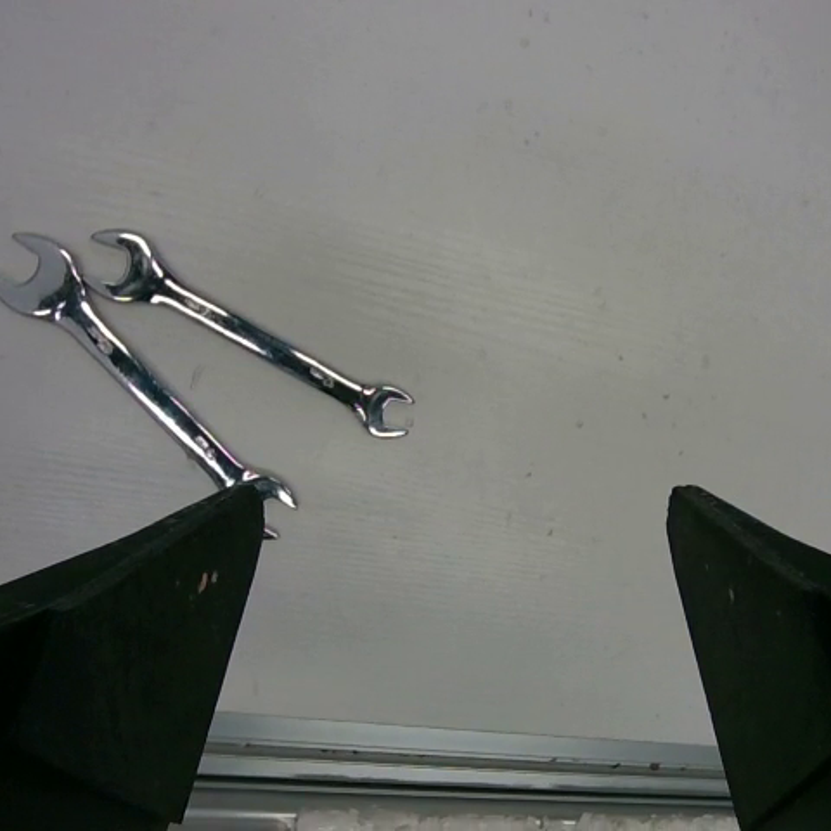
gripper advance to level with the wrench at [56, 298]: 12.7 centimetres
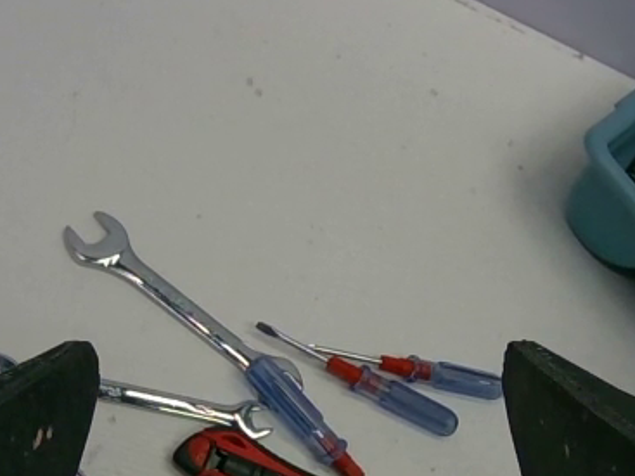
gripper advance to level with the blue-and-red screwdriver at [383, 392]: 15.3 centimetres
